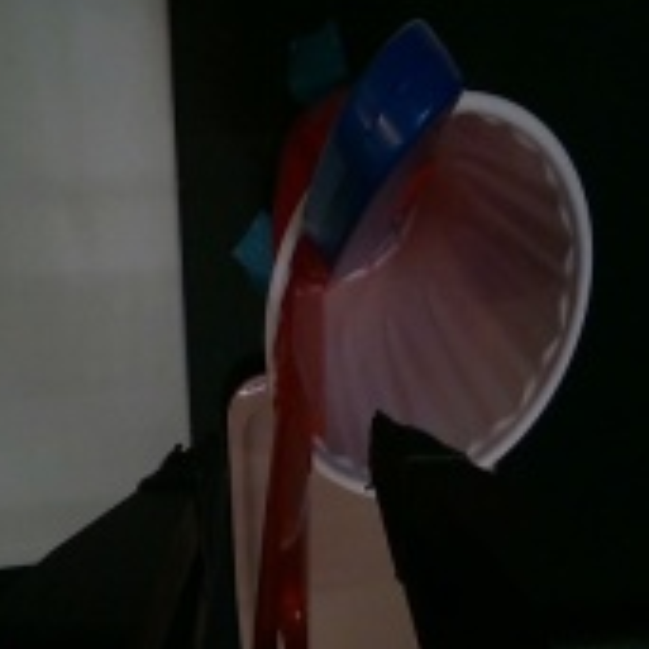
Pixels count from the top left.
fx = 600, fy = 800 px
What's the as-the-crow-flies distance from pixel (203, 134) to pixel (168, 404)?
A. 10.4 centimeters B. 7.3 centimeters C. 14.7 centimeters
A.

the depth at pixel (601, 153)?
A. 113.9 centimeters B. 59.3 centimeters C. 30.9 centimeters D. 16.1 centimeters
C.

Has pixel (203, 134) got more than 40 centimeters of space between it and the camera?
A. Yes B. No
B.

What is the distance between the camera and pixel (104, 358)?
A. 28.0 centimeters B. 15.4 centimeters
A.

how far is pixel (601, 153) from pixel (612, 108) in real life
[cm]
1.6 centimeters

